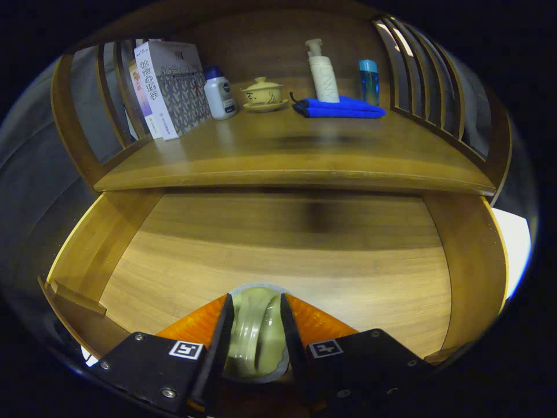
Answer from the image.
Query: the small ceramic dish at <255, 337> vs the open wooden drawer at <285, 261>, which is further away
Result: Farther: the open wooden drawer
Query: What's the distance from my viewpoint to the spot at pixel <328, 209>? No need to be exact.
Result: It's roughly 27 centimeters from the lens.
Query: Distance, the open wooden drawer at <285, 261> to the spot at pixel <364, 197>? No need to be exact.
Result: Straight line: 17 centimeters.
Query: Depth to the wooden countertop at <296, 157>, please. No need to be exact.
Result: That's 16 centimeters.
